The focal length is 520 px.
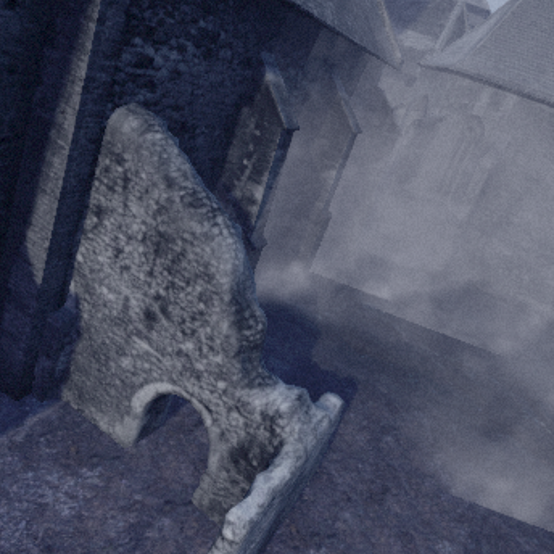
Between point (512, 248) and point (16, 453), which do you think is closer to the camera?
point (16, 453)

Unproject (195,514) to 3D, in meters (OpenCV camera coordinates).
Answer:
(-1.08, 3.20, 7.45)

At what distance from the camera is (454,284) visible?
20.5 m

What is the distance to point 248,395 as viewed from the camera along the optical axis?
688 centimetres

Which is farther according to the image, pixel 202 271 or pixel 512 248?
pixel 512 248

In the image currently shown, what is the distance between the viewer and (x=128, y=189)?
7.03 metres

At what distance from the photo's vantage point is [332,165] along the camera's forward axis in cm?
1385

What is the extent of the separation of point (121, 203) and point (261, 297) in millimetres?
7192

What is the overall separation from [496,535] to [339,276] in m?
9.50

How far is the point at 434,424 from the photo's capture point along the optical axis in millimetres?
11192

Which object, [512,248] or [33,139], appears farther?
[512,248]

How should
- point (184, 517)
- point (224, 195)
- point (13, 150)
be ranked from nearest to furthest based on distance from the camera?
point (13, 150)
point (184, 517)
point (224, 195)

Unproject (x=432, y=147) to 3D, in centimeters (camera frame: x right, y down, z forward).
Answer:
(646, -541, 2059)

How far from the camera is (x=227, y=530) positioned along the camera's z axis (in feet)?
17.8

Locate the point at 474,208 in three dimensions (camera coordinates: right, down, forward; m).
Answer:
(7.70, -2.70, 19.44)

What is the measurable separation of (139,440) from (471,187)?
15.4 metres

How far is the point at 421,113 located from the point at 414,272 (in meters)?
7.33

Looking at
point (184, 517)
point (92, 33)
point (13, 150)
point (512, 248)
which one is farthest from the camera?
point (512, 248)

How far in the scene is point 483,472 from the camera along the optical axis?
1025 cm

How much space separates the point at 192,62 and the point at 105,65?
6.00ft

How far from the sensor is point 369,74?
52.8ft

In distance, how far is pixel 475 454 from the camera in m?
10.7

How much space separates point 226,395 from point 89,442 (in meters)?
2.47
